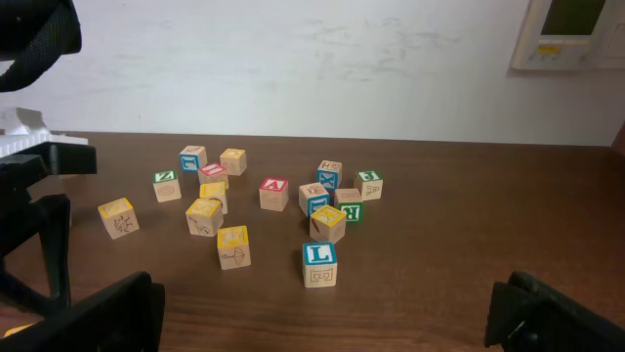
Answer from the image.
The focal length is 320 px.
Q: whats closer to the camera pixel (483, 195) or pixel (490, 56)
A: pixel (483, 195)
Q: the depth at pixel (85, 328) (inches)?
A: 2.5 in
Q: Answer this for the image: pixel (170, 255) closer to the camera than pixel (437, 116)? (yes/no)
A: yes
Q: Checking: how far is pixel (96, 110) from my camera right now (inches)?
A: 24.9 in
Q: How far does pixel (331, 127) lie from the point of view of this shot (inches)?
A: 25.2 in
